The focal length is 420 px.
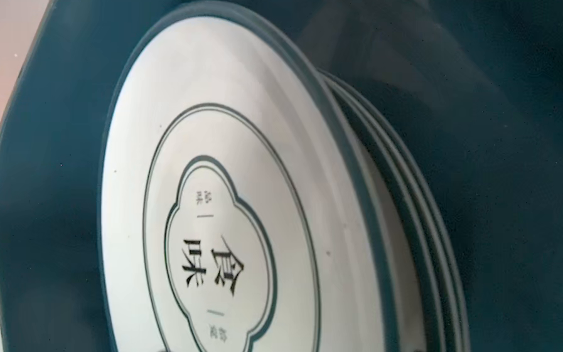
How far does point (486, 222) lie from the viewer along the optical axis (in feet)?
0.432

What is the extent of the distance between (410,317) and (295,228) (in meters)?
0.041

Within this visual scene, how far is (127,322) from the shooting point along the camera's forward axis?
216mm

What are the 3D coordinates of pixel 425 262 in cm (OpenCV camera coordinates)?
(3.7, 2.0, 11.1)

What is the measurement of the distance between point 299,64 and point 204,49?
0.159 ft

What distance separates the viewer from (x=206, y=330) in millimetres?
181

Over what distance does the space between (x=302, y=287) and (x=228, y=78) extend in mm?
71

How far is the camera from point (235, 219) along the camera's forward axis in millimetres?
162

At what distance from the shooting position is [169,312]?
0.199 meters

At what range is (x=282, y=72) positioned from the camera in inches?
4.99

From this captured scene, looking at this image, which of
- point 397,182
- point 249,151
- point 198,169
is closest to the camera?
point 397,182

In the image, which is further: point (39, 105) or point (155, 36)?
point (39, 105)

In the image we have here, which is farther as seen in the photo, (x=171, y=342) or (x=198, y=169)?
(x=171, y=342)

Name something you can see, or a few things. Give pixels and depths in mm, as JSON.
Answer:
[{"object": "top plate", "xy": [243, 217], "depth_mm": 157}]

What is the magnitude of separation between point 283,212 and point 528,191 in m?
0.074

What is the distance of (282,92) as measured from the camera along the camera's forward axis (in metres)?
0.128

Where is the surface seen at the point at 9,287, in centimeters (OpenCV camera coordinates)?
(-13.4, 5.0, 21.9)

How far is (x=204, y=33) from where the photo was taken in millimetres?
154
